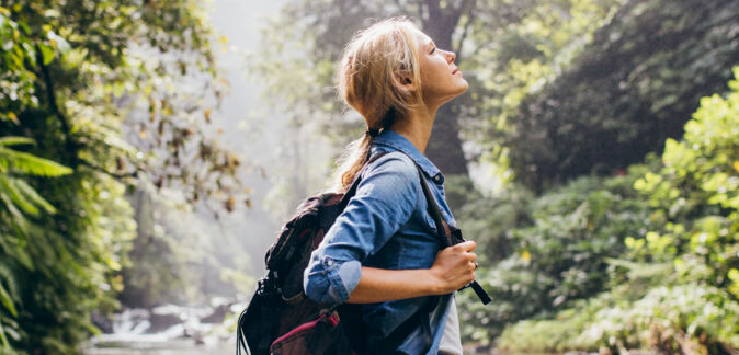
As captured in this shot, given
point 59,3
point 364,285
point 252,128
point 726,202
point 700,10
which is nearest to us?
point 364,285

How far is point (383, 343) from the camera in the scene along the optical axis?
1918 mm

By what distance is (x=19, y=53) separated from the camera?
16.8 ft

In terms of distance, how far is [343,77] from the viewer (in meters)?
2.17

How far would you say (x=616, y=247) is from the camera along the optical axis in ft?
52.5

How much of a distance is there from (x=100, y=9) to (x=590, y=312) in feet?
31.0

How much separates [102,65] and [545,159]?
13985 mm

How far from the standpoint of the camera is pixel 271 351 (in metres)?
1.89

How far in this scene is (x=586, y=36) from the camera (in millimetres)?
23555

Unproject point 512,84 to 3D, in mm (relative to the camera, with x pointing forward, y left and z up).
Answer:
(25715, -4255, 2758)

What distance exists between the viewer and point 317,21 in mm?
26747

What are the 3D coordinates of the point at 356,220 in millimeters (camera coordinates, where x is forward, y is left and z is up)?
(1827, 28, -94)

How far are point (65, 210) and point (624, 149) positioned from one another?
47.1 feet

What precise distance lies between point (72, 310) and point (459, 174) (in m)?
16.0

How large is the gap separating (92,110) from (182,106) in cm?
130

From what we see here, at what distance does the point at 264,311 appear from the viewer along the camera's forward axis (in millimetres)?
2006

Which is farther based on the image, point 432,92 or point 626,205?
point 626,205

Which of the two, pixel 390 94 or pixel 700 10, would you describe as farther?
pixel 700 10

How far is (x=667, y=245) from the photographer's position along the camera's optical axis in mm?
13551

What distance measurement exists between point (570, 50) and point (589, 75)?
133 cm

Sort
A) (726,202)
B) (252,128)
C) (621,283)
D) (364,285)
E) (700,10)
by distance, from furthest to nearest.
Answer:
(252,128) > (700,10) > (621,283) > (726,202) > (364,285)

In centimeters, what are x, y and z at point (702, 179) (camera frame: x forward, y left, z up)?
(1195, -457, -3)

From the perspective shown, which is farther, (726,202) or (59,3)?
(726,202)
